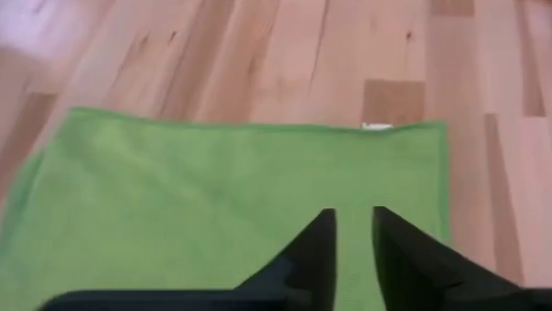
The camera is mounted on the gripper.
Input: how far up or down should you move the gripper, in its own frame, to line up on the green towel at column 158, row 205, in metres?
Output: Shift 0.054 metres down.
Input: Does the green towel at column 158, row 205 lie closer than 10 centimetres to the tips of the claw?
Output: No.
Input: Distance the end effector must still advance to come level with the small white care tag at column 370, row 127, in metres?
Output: About 0.152 metres.
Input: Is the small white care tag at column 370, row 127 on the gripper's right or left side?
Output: Right, as far as I can tell.
